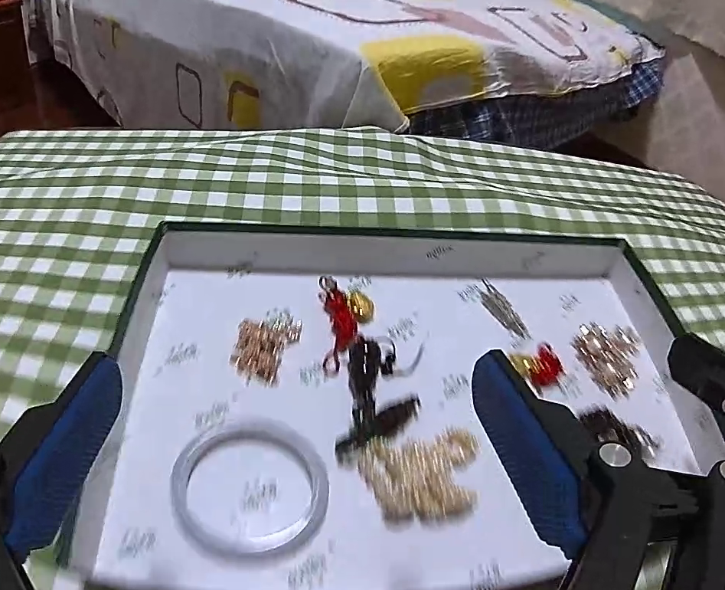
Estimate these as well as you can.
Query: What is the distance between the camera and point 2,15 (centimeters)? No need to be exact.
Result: It's about 121 centimeters away.
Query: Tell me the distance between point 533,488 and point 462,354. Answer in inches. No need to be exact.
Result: It's about 8 inches.
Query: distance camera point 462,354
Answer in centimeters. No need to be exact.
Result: Approximately 27 centimeters.
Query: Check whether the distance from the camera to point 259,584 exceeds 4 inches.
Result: Yes.
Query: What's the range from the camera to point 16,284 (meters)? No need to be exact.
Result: It's roughly 0.26 meters from the lens.
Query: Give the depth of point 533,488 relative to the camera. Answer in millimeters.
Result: It's about 83 millimeters away.
